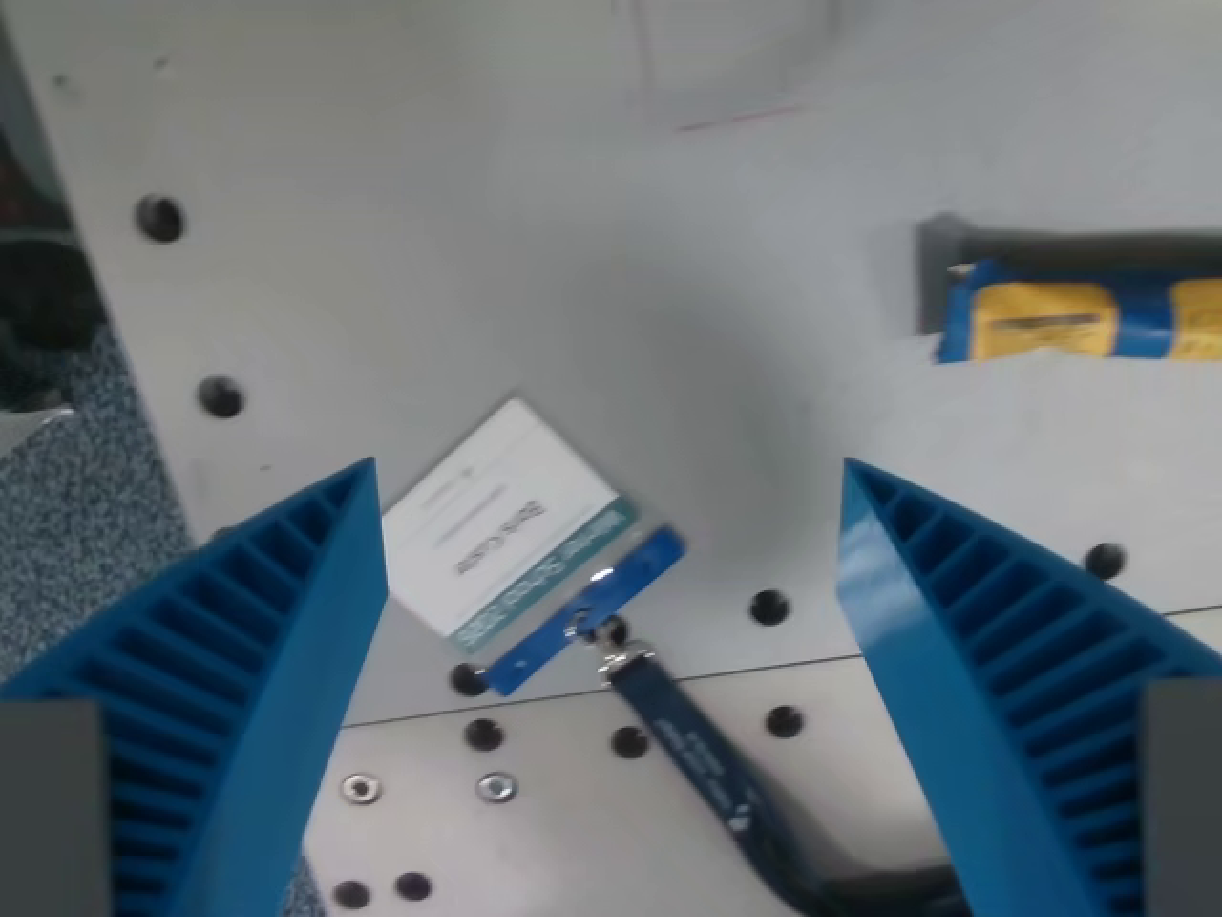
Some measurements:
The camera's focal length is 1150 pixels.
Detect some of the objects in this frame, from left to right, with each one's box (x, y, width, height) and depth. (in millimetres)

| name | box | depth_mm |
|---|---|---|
| white name badge | [384, 397, 252, 256] | 475 |
| dark blue lanyard | [603, 644, 367, 273] | 518 |
| blue and yellow tube | [938, 260, 284, 103] | 412 |

